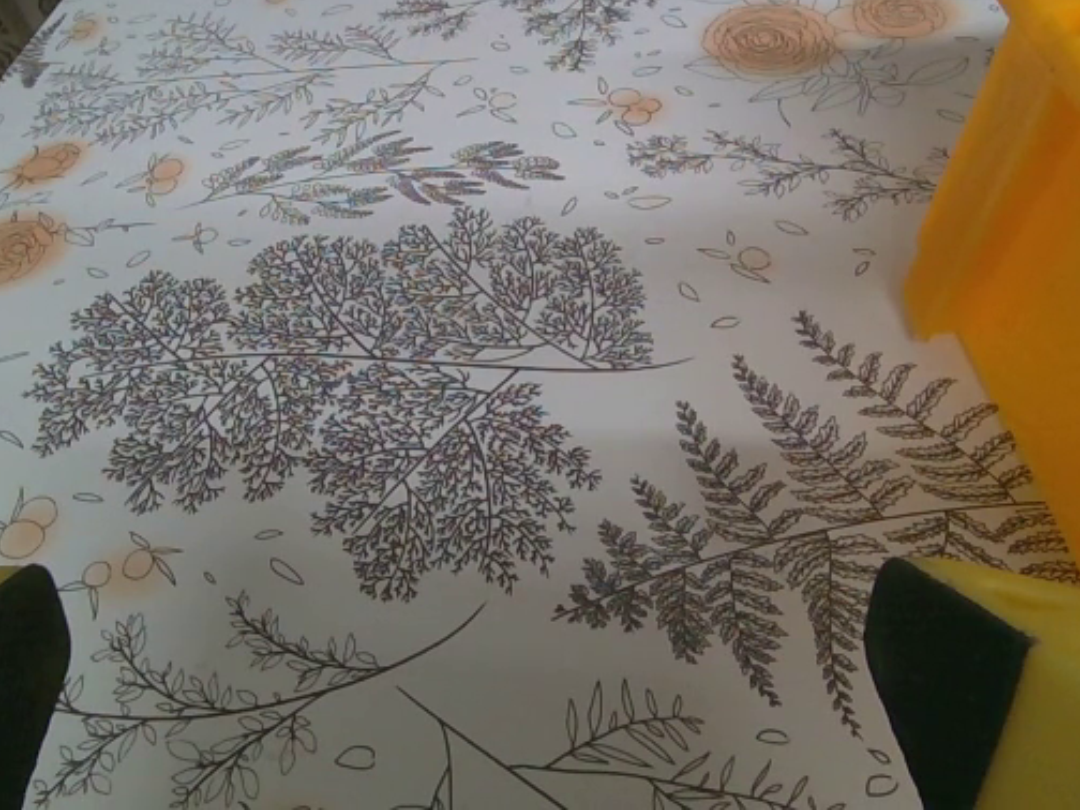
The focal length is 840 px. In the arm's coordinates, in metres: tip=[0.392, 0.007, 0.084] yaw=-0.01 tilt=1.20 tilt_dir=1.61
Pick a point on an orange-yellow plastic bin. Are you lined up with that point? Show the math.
Orange-yellow plastic bin: pixel (1021, 268)
Going straight down, the gripper lands at: (515, 759)
Error right in the picture: about 0.101 m
Error up in the picture: about 0.069 m
Picture right, in the arm's axes = (cos(yaw), sin(yaw)) = (cos(-0.01), sin(-0.01)) = (1.000, -0.010)
Picture up, in the arm's axes = (-sin(yaw), cos(yaw)) = (0.010, 1.000)
Move = error right * picture right + error up * picture up = 0.101 * (1.000, -0.010) + 0.069 * (0.010, 1.000) = (0.102, 0.068) m
New position = tip + move = (0.392, 0.007) + (0.102, 0.068) = (0.494, 0.075) m
Length of the move = sqrt(0.102^2 + 0.068^2) = 0.123 m
Lined up (within 0.02 m)? 0.123 >= 0.02, so no
